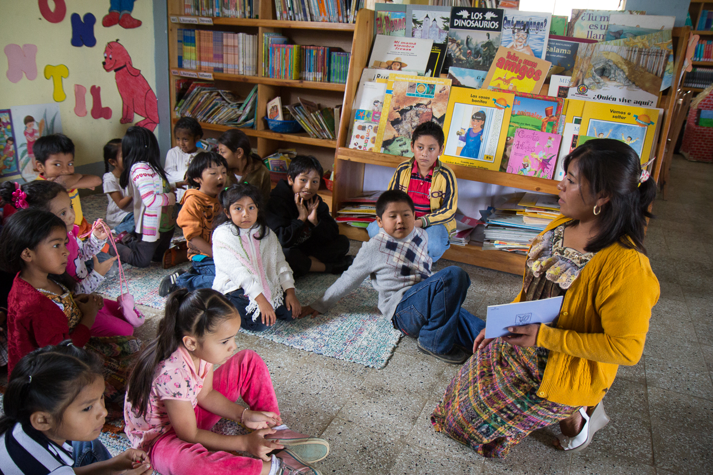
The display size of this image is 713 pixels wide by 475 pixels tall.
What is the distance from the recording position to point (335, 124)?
3.63 meters

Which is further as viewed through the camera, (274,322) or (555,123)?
(555,123)

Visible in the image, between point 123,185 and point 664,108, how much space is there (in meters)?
3.15

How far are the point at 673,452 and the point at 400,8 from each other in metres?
2.88

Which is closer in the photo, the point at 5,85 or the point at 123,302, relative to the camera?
the point at 123,302

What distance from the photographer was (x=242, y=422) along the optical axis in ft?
4.73

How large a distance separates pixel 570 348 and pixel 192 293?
41.2 inches

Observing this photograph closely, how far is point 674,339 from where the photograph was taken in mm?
2326

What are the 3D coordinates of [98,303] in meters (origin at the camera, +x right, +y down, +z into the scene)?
(-1.00, 0.26, 1.79)

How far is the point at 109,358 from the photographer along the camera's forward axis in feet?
5.74

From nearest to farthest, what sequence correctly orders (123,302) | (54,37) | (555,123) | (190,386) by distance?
(190,386), (123,302), (555,123), (54,37)

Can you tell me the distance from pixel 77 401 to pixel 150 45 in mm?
3822

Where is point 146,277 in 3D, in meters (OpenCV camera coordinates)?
(-1.18, 0.23, 2.60)

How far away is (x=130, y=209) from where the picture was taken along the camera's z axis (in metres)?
2.93

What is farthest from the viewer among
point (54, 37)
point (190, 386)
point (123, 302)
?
point (54, 37)

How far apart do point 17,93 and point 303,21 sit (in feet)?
6.71

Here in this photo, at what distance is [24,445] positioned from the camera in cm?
98

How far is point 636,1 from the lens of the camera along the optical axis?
270 cm

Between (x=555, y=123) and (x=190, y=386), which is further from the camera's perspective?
(x=555, y=123)

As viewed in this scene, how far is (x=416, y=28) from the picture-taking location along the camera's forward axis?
3100 millimetres

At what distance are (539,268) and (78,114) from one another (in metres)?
3.66

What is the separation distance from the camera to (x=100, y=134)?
3814 mm

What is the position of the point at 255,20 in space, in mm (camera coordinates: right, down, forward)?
(-788, -1692, 3609)
